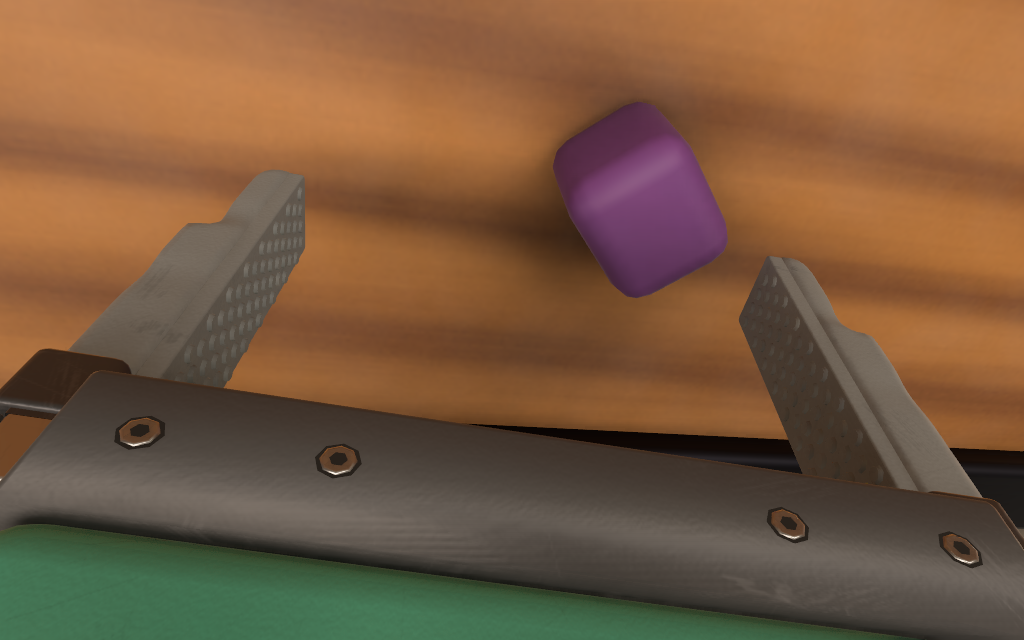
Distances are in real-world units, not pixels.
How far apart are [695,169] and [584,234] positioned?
3.1cm

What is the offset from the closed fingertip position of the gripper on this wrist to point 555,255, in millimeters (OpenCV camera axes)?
(9, -4, 51)

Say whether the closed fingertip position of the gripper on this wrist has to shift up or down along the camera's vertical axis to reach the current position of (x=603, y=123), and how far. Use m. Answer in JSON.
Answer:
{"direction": "up", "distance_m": 0.036}

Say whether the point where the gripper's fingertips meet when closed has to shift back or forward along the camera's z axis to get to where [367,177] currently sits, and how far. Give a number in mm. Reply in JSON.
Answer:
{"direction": "forward", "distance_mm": 30}

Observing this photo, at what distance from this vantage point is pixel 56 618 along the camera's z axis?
53mm

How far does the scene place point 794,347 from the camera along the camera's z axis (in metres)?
0.14

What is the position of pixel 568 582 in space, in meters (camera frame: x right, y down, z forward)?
(0.006, 0.026, 0.065)

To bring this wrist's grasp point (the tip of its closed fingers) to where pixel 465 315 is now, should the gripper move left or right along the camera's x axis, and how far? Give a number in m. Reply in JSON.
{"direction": "left", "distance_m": 0.021}

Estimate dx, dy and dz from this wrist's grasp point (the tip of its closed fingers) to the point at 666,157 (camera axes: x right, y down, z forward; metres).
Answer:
(0.031, -0.021, -0.006)

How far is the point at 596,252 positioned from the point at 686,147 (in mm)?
34

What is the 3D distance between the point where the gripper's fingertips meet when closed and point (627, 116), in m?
0.05

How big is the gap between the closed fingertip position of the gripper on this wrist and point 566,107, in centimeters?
5.0

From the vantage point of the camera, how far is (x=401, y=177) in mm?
195

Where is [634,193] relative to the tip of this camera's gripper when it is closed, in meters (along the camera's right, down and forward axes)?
(0.024, -0.014, -0.003)

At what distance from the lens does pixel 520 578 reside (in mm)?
65

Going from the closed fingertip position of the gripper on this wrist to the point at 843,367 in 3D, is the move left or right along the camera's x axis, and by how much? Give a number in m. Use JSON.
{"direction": "right", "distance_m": 0.058}

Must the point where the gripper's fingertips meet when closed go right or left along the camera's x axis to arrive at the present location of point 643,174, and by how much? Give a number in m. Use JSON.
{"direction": "right", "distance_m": 0.026}

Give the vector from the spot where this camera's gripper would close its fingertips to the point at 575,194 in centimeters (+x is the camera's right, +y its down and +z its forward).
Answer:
(1.0, -1.4, 0.1)

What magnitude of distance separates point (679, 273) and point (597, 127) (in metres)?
0.04

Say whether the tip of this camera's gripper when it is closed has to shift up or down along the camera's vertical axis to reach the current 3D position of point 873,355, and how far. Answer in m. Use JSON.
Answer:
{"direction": "down", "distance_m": 0.024}
